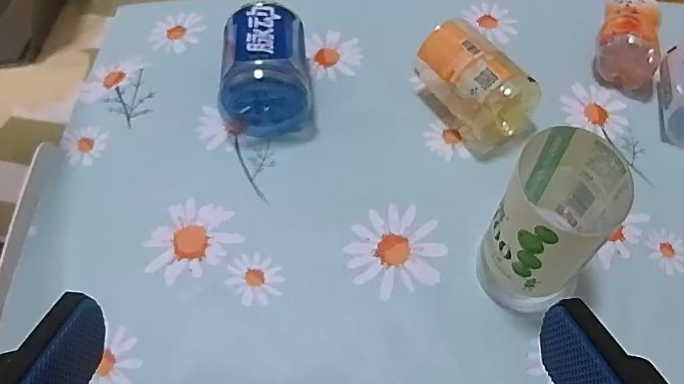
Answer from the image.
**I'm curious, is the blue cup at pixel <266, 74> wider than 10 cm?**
No

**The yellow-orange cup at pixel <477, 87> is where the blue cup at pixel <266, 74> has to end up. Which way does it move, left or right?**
right

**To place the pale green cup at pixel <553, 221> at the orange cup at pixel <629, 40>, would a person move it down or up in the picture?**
up

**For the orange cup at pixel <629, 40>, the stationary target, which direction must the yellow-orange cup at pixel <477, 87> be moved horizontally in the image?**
right

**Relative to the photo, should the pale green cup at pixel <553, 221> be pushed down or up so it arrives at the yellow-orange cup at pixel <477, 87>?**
up

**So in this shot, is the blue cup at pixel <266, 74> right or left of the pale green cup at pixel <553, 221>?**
left

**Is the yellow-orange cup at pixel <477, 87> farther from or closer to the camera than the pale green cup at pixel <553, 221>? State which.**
farther

